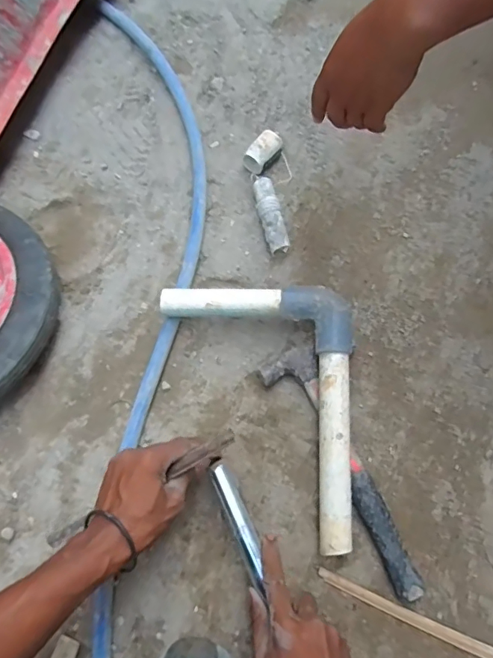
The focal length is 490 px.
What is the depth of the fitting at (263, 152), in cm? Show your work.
Edges: (279, 135), (247, 170)
True span across the line of sight ≈ 6.5 cm
Span in pixels = √((279 - 247)² + (170 - 135)²) = 47 px
Distance = focal length × true span / span in pixels = 490 × 6.5 / 47 = 67.8 cm
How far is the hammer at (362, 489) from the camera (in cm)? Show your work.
Edges: (276, 359), (423, 593)
True span across the line of sight ≈ 30.1 cm
Span in pixels = √((423 - 276)² + (593 - 359)²) = 276 px
Distance = focal length × true span / span in pixels = 490 × 30.1 / 276 = 53.4 cm
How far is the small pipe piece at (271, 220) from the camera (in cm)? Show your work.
Edges: (260, 176), (280, 251)
True span across the line of sight ≈ 10.0 cm
Span in pixels = √((280 - 260)² + (251 - 176)²) = 78 px
Distance = focal length × true span / span in pixels = 490 × 10.0 / 78 = 62.8 cm
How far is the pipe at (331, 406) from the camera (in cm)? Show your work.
Edges: (172, 289), (347, 554)
True span across the line of sight ≈ 35.5 cm
Span in pixels = √((347 - 172)² + (554 - 289)²) = 318 px
Distance = focal length × true span / span in pixels = 490 × 35.5 / 318 = 54.7 cm
